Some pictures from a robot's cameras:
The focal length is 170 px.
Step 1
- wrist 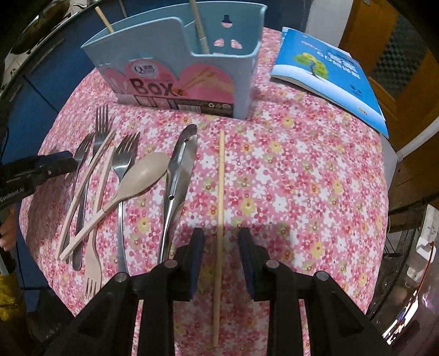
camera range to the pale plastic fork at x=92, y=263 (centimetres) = 11.9
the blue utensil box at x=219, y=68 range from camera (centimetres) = 10.4
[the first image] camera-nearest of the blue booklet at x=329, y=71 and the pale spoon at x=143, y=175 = pale spoon
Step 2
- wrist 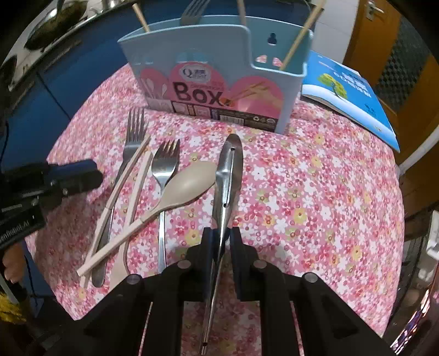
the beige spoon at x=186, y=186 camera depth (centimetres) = 13.5
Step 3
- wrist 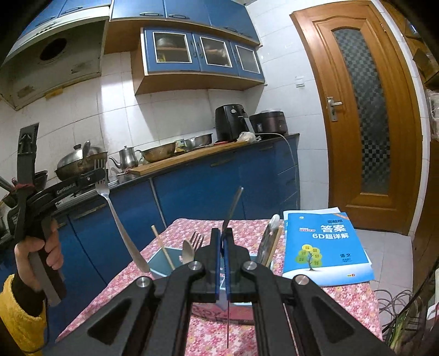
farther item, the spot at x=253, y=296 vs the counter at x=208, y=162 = counter at x=208, y=162
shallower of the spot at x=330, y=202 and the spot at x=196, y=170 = spot at x=196, y=170
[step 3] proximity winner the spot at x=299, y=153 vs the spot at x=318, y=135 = spot at x=318, y=135
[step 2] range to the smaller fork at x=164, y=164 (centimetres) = 14.3
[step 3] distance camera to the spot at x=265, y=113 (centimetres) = 120.4
